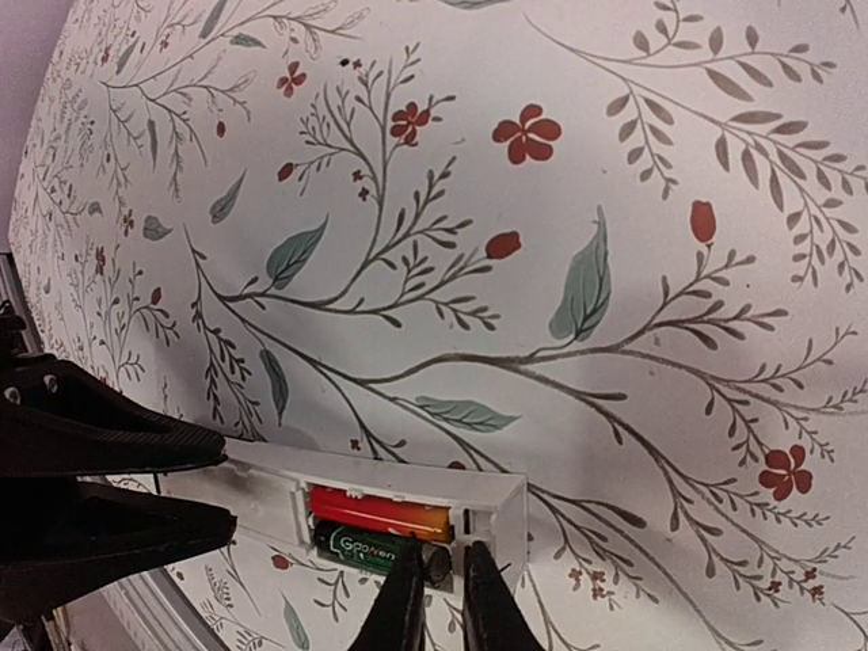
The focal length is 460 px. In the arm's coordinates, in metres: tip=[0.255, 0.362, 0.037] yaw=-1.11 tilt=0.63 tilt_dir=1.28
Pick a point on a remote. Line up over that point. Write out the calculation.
Remote: at (251, 492)
Going straight down, the gripper lands at: (453, 548)
Offset right in the image ≈ -0.068 m
Offset up in the image ≈ 0.001 m
Image right, in the arm's axes = (cos(yaw), sin(yaw)) = (cos(-1.11), sin(-1.11)) = (0.445, -0.896)
Image up, in the arm's axes = (-sin(yaw), cos(yaw)) = (0.896, 0.445)
Move = offset right × image right + offset up × image up = -0.068 × (0.445, -0.896) + 0.001 × (0.896, 0.445) = (-0.029, 0.061) m
Goal = tip + move = (0.255, 0.362) + (-0.029, 0.061) = (0.226, 0.423) m
Length of the move = √((-0.029)² + 0.061²) = 0.068 m
Lined up before the move (within 0.02 m)? 0.068 ≥ 0.02, so no
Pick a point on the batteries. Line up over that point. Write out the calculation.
Batteries: at (387, 516)
Going straight down, the gripper lands at: (453, 548)
Offset right in the image ≈ -0.017 m
Offset up in the image ≈ 0.005 m
Image right, in the arm's axes = (cos(yaw), sin(yaw)) = (cos(-1.11), sin(-1.11)) = (0.445, -0.896)
Image up, in the arm's axes = (-sin(yaw), cos(yaw)) = (0.896, 0.445)
Move = offset right × image right + offset up × image up = -0.017 × (0.445, -0.896) + 0.005 × (0.896, 0.445) = (-0.003, 0.017) m
Goal = tip + move = (0.255, 0.362) + (-0.003, 0.017) = (0.252, 0.379) m
Length of the move = √((-0.003)² + 0.017²) = 0.017 m
Lined up before the move (within 0.02 m)? 0.017 < 0.02, so yes
